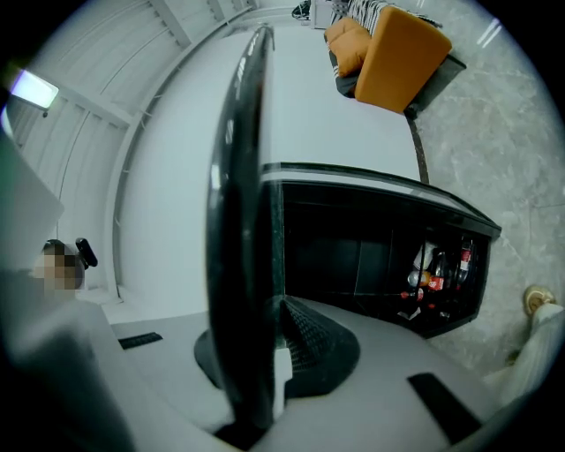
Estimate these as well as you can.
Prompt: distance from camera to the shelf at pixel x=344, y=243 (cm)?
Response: 55cm

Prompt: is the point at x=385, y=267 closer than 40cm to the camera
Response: no

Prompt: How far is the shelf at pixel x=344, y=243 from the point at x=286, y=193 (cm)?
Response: 42cm

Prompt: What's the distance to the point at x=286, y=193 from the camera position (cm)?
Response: 26cm

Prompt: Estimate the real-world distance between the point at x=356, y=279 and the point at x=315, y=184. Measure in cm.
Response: 52cm

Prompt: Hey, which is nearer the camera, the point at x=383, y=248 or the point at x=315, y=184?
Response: the point at x=315, y=184

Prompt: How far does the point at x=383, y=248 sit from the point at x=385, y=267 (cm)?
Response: 9cm

